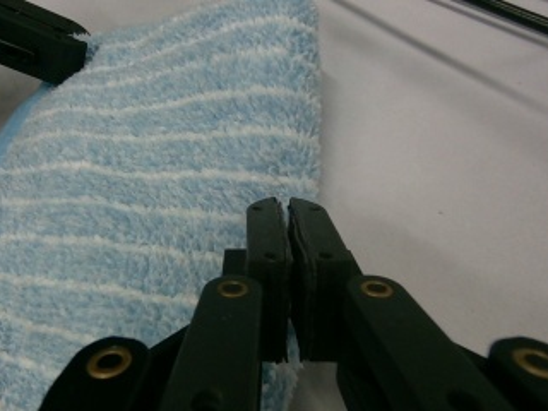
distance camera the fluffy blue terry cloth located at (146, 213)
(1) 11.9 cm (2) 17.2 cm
(1) 11.9 cm
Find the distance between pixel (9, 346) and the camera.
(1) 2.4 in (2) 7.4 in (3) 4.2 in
(3) 4.2 in
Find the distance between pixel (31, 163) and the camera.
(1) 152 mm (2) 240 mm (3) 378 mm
(1) 152 mm
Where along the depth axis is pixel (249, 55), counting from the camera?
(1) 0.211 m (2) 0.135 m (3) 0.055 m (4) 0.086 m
(2) 0.135 m
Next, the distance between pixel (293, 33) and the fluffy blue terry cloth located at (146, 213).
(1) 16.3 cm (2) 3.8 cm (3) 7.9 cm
(3) 7.9 cm
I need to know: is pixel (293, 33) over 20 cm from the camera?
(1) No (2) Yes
(1) No
